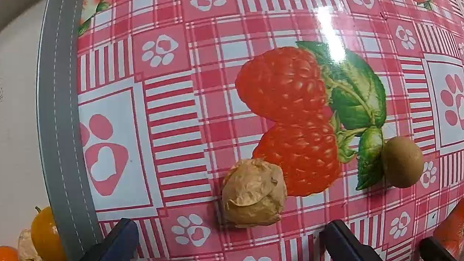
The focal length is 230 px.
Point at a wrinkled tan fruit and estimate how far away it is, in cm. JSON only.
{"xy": [253, 193], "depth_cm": 9.1}
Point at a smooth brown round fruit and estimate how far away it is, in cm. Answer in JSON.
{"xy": [402, 162], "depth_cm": 9.1}
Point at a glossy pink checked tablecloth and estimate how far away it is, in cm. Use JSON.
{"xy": [192, 27], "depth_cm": 10.3}
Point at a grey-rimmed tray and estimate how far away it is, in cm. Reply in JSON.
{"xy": [58, 125], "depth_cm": 8.5}
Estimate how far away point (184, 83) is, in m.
0.105
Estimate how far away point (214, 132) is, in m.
0.107
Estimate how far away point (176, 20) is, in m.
0.102
